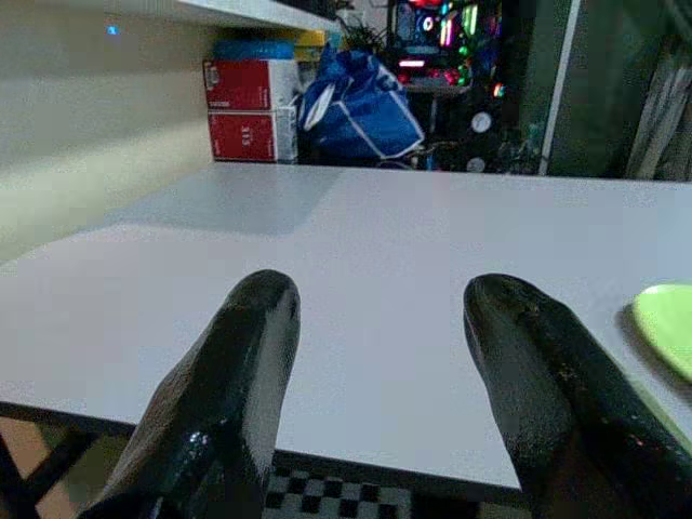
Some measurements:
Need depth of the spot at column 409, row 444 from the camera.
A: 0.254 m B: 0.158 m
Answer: A: 0.254 m
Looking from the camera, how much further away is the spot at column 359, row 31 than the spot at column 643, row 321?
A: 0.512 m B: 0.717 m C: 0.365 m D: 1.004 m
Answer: D: 1.004 m
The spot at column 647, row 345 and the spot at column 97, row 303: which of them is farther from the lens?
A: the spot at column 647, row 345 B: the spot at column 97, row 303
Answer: B: the spot at column 97, row 303
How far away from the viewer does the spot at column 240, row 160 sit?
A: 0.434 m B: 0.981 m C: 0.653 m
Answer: B: 0.981 m
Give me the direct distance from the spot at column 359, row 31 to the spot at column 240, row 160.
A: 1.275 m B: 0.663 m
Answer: B: 0.663 m
